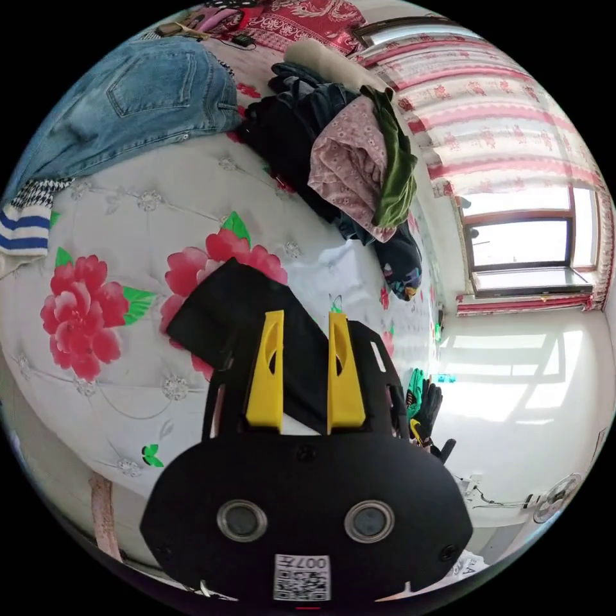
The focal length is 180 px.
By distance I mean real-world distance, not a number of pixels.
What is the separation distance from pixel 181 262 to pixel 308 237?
0.232 metres

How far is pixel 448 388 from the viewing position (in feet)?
4.227

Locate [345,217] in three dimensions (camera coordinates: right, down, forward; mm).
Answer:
(74, -203, 349)

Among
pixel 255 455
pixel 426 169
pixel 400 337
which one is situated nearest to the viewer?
pixel 255 455

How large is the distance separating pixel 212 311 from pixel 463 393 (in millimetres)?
1914

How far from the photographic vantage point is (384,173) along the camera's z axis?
0.662 feet

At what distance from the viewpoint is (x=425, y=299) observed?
3.763 feet

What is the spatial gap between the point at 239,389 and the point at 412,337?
3.190 ft

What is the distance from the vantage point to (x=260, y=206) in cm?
25.6

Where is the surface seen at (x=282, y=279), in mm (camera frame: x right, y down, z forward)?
(-45, -54, 283)

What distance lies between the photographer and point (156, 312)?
156mm

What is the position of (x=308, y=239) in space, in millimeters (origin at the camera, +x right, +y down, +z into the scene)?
(-5, -143, 330)

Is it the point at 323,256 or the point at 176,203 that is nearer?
the point at 176,203

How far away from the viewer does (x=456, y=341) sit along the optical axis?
1.563 meters

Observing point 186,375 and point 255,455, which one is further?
point 186,375

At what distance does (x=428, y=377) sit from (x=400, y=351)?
35.94 inches

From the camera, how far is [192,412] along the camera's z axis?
172mm

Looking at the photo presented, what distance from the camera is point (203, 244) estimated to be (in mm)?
195

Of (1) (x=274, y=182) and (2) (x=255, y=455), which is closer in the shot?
(2) (x=255, y=455)

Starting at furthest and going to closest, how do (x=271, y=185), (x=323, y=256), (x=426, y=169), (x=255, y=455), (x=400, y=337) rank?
1. (x=426, y=169)
2. (x=400, y=337)
3. (x=323, y=256)
4. (x=271, y=185)
5. (x=255, y=455)

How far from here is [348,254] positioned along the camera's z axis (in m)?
0.427

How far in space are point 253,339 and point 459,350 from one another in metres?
2.135

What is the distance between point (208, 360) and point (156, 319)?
77 mm
